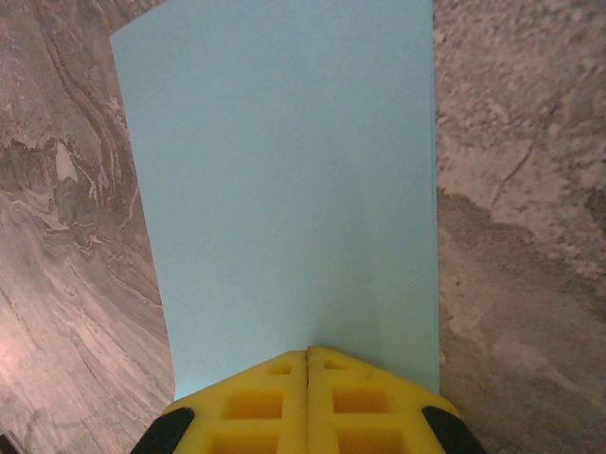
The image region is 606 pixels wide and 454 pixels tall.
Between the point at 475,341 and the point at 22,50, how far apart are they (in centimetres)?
21.5

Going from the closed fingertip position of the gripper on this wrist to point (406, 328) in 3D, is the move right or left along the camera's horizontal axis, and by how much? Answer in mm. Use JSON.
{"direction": "right", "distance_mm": 20}

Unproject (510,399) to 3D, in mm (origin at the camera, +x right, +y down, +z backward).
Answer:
(38, 31, -66)

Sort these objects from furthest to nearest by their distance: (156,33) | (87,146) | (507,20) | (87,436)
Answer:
(87,436)
(87,146)
(156,33)
(507,20)

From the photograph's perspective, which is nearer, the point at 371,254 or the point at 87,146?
the point at 371,254

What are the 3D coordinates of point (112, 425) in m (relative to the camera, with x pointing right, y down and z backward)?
(-0.105, 0.108, -0.199)

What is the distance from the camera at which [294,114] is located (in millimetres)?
82

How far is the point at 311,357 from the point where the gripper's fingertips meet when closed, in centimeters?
1.2

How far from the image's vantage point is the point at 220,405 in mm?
66

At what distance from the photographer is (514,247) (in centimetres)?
6.1

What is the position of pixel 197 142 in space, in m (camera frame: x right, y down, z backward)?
(-0.030, -0.024, -0.105)

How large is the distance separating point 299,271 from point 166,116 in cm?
6.4

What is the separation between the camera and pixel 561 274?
2.27 inches

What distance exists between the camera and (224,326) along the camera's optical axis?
0.379 ft

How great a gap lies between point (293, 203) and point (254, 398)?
0.043 m

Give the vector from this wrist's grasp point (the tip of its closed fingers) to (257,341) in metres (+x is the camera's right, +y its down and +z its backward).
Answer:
(-0.015, -0.002, -0.014)

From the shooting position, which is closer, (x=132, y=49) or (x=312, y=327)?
(x=312, y=327)

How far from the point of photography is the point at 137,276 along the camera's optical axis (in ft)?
0.474

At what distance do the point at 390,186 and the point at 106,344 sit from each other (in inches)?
6.69

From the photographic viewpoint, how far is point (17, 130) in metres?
0.194

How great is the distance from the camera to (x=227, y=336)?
0.116 meters

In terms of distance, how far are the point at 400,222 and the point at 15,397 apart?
0.432m

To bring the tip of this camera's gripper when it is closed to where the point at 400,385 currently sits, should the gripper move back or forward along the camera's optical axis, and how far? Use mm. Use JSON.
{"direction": "back", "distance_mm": 23}

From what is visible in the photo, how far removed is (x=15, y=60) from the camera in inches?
6.87

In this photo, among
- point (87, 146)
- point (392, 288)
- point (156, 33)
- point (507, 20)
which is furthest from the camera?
point (87, 146)

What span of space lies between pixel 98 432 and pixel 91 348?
64 mm

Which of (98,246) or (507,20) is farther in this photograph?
(98,246)
